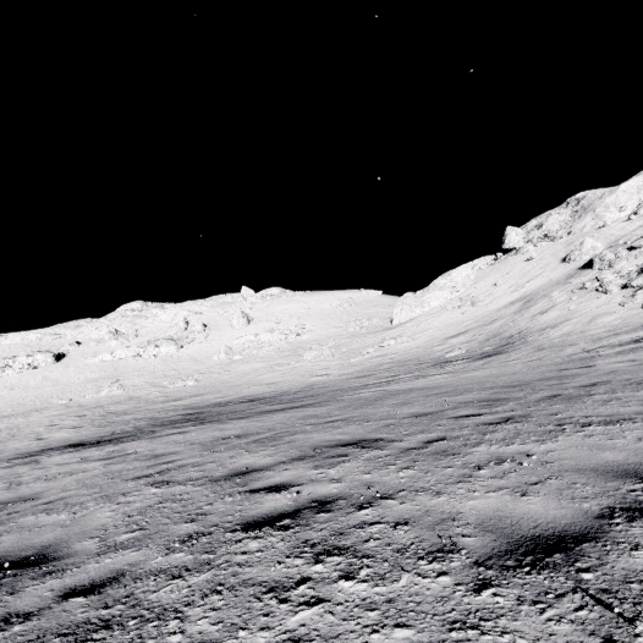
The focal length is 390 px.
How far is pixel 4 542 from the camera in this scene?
4.29 meters

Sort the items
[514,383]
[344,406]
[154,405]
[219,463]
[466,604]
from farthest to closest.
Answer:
[154,405], [344,406], [514,383], [219,463], [466,604]

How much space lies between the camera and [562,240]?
141 feet

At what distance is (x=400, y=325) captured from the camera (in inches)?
1784

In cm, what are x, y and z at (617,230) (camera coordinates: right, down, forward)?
(2718, -823, 3509)

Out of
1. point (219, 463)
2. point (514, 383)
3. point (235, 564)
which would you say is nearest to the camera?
point (235, 564)

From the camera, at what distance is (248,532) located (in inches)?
128

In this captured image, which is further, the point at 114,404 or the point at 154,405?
the point at 114,404

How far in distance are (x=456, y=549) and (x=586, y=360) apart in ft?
49.5

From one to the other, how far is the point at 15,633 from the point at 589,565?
11.0 feet

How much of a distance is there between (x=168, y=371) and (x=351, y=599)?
47599 mm

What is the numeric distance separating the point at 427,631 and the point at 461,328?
34482 mm

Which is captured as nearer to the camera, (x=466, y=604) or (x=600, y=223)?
(x=466, y=604)

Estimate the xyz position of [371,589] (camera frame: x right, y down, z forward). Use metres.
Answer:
(0.28, 1.51, 2.10)

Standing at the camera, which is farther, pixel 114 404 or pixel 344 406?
pixel 114 404

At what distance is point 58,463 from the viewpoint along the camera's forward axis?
36.1 ft

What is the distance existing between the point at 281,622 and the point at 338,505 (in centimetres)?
158

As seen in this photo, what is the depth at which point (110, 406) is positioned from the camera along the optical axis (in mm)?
34377

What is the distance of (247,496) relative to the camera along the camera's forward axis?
4302 mm

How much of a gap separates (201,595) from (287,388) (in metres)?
26.1

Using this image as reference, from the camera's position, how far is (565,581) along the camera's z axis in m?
1.88

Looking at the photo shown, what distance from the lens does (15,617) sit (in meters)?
2.53

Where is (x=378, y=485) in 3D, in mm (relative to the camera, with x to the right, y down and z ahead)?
(577, 1669, 3829)
